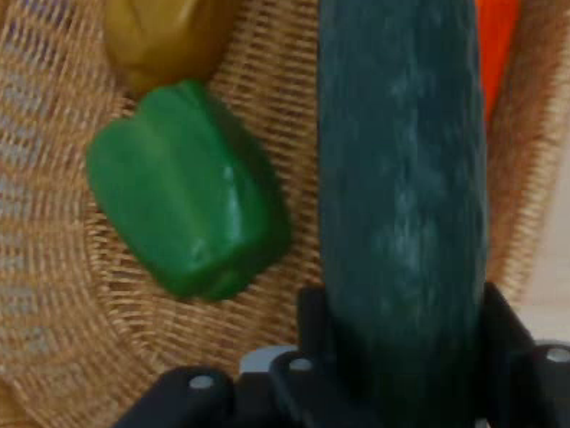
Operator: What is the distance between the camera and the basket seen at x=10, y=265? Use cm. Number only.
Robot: 39.9
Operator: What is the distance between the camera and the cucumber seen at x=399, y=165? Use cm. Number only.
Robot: 16.2
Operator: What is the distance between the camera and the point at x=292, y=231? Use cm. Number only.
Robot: 37.3
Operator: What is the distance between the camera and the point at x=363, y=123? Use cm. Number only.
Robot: 16.4
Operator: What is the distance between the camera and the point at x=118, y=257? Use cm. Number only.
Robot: 40.6
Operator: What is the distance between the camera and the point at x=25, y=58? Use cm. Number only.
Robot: 40.4
